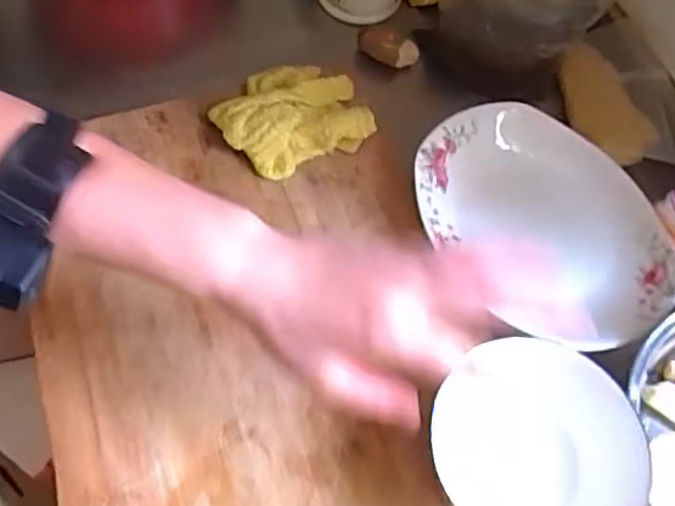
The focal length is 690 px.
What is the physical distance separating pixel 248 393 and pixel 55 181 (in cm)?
23.2

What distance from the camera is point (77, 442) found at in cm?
48.1

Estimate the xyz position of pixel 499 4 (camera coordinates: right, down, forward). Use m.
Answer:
(0.147, -0.228, 0.623)

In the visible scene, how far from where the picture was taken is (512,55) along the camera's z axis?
0.652 m

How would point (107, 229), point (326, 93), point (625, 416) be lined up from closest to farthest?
point (107, 229) → point (625, 416) → point (326, 93)

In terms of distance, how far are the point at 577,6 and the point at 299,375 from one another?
429mm

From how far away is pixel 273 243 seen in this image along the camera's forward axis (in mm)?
358

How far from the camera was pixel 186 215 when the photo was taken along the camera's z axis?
0.353 metres

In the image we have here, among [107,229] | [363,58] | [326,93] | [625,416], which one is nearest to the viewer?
[107,229]

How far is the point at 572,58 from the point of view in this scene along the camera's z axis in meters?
0.693

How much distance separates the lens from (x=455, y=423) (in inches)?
17.57

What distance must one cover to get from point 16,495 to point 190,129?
32.8 centimetres

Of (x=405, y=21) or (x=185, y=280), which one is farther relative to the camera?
(x=405, y=21)

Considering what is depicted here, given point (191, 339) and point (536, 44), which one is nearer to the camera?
point (191, 339)

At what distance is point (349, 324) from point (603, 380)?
0.725 feet

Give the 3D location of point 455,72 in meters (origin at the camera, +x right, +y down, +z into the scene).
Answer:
(0.116, -0.180, 0.682)

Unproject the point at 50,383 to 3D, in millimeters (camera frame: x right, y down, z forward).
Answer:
(-203, 92, 488)

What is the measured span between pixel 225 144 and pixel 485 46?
264mm

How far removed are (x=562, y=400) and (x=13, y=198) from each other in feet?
1.210

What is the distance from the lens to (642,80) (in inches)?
23.91

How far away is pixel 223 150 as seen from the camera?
1.965 feet

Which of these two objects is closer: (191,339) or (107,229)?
(107,229)

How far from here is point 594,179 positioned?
1.987ft
